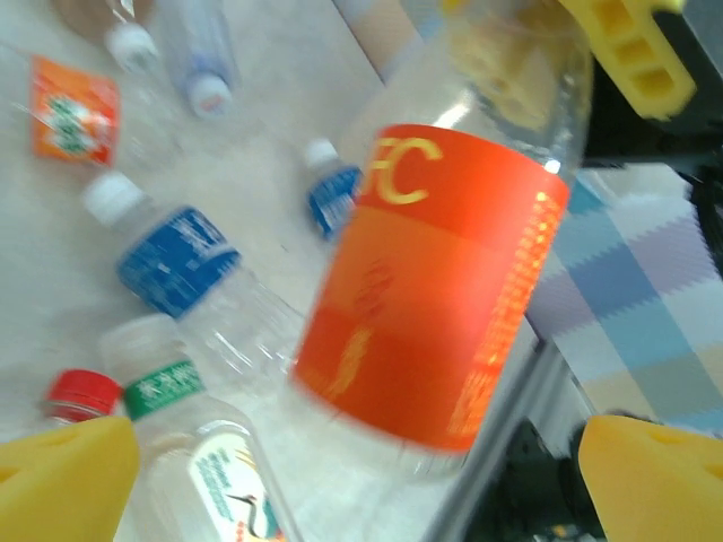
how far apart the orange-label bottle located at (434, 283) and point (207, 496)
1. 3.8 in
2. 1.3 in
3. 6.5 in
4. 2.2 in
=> 3.
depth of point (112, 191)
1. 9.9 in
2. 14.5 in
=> 1.
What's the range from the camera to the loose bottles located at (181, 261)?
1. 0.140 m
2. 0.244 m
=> 2.
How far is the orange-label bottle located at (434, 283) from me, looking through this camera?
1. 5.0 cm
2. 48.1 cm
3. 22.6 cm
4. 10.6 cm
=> 4.
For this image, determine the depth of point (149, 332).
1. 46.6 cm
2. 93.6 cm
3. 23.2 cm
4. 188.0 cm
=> 3.
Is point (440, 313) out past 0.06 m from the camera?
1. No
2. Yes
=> 2.
